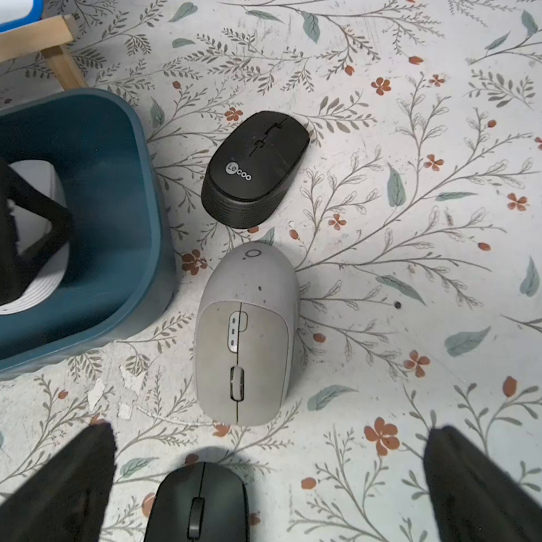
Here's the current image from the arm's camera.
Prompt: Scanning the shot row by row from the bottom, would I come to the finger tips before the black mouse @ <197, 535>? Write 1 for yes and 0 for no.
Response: 0.

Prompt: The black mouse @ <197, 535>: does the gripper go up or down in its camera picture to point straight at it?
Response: Head down to aim at the black mouse @ <197, 535>.

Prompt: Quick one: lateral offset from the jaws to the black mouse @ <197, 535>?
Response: That's 1.6 inches to the left.

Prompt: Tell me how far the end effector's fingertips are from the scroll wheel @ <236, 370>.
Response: It's 4.7 inches.

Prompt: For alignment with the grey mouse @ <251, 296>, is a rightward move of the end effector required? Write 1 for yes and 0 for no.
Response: 0

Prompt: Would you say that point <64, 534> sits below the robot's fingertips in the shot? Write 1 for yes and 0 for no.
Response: 1.

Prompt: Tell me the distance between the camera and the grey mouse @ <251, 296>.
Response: 8.5 inches from the camera.

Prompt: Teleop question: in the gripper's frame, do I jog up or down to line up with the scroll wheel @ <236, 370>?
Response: In the end effector's frame, pointing straight at the scroll wheel @ <236, 370> requires the gripper to move down.

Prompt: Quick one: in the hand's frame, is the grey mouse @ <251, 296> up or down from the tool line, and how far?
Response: For the arm to point straight at the grey mouse @ <251, 296>, its up/down shift in gripper coordinates is 1.5 inches down.

